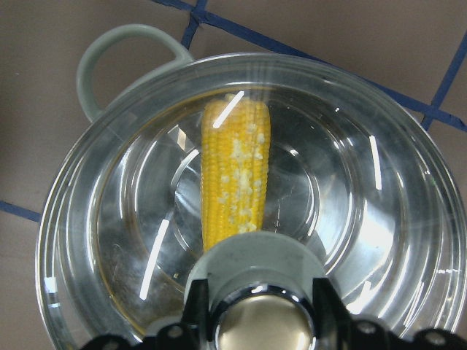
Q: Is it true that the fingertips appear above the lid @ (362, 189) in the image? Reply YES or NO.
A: NO
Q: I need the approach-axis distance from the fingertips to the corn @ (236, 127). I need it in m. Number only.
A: 0.076
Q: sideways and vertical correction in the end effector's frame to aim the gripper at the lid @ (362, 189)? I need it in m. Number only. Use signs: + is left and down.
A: [-0.087, -0.036]
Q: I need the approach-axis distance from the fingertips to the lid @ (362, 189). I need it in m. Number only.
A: 0.111
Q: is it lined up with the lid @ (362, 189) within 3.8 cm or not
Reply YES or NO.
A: NO
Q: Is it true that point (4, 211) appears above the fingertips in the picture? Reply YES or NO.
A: YES
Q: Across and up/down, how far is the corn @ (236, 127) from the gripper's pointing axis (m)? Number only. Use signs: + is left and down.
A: [+0.012, -0.083]
